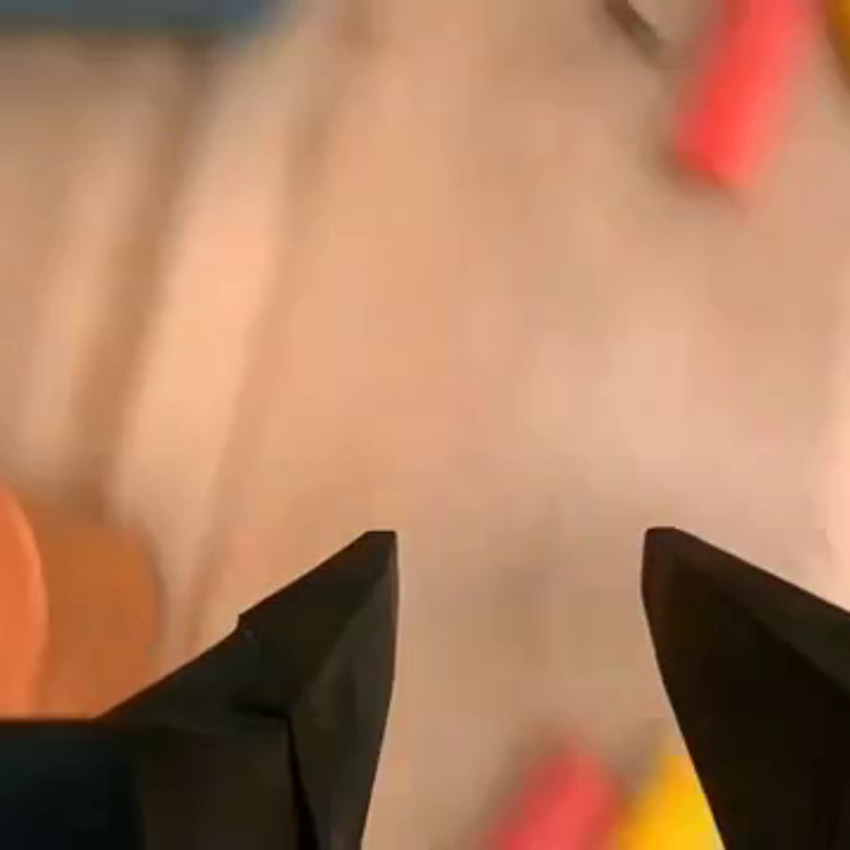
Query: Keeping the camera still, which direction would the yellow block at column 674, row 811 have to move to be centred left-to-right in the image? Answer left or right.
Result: Left.
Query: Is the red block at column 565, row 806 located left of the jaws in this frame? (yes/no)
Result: No.
